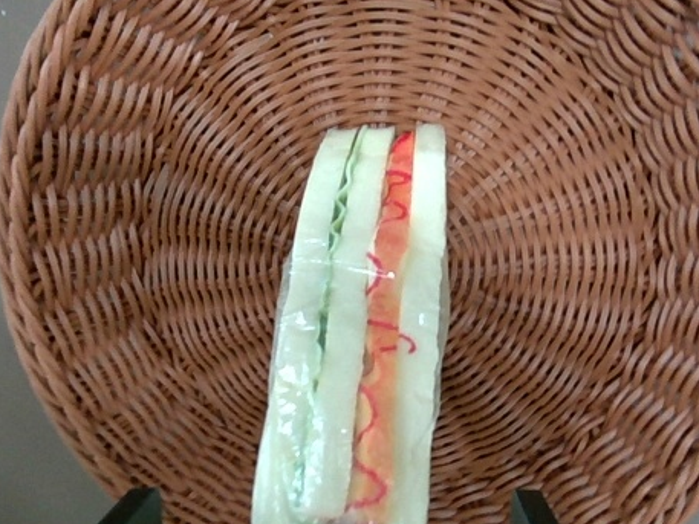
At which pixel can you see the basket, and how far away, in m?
[655,239], 0.237 m

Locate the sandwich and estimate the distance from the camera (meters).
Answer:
(354,379), 0.173 meters

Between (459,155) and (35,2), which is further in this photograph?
(35,2)

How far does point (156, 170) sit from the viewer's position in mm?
266

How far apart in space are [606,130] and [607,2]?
49 millimetres

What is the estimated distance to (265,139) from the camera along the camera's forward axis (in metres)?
0.26

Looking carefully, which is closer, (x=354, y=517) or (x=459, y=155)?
(x=354, y=517)

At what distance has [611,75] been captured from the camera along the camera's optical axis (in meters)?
0.23

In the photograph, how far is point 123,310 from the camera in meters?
0.27

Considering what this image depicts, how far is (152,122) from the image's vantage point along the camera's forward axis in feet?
0.84

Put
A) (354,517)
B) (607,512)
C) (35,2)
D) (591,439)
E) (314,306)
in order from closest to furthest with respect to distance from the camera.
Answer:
(354,517) < (314,306) < (607,512) < (591,439) < (35,2)

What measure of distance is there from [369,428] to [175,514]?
5.21 inches

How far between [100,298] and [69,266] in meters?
0.02

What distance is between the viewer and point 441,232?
199 mm

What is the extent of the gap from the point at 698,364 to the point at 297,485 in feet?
0.54

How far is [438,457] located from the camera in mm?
273

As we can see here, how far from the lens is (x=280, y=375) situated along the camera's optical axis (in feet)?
0.58

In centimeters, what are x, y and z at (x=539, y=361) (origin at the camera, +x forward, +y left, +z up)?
(25.8, -8.5, -4.4)

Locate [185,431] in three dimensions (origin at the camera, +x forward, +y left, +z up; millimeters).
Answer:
(274, 76, -79)
